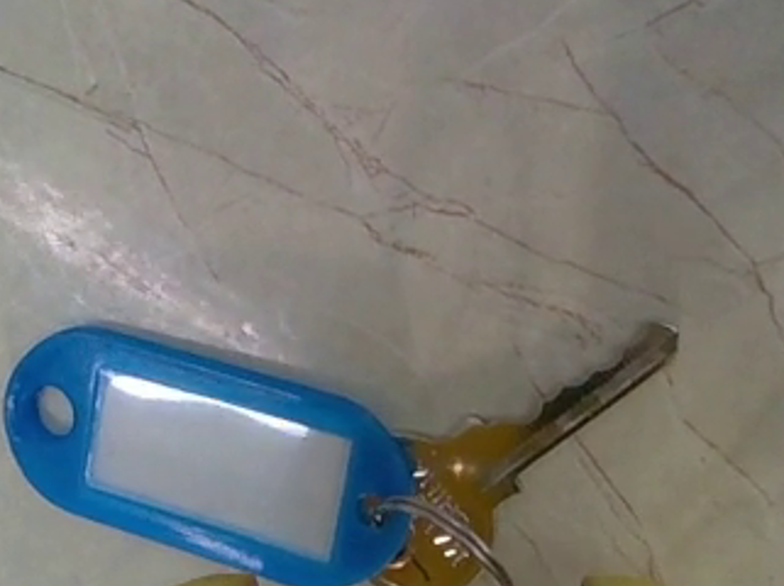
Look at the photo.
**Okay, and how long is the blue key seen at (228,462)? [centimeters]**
5.0

